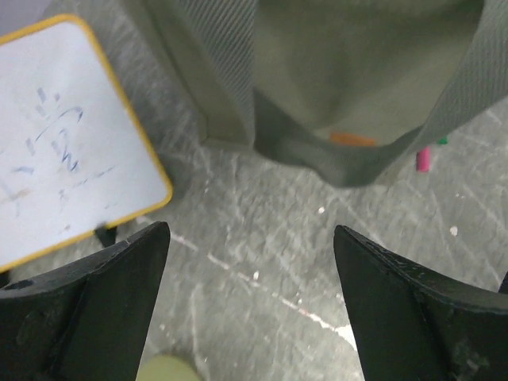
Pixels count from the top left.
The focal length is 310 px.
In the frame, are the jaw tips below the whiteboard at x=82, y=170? Yes
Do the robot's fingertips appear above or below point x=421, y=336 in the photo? Above
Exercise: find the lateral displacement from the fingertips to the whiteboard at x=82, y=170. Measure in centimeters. Left by 19.0 centimeters
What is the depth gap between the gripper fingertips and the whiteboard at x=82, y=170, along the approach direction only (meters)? 0.152 meters
